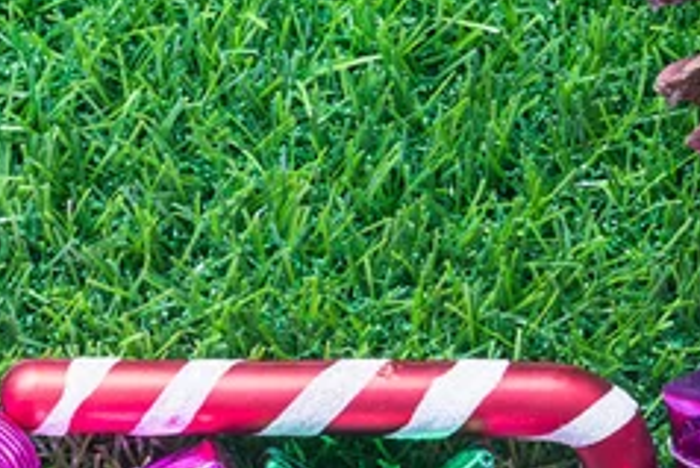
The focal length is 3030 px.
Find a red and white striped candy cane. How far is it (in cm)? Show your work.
Pixel: (363, 413)
Edges: (10, 378), (651, 448)
Apparent size = √((651 - 10)² + (448 - 378)²) = 645 px
True size ≈ 10.1 cm
Depth = focal length · true size / apparent size = 3030 · 10.1 / 645 = 47.4 cm
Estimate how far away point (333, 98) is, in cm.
48.9
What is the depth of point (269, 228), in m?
0.487
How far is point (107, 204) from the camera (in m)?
0.487
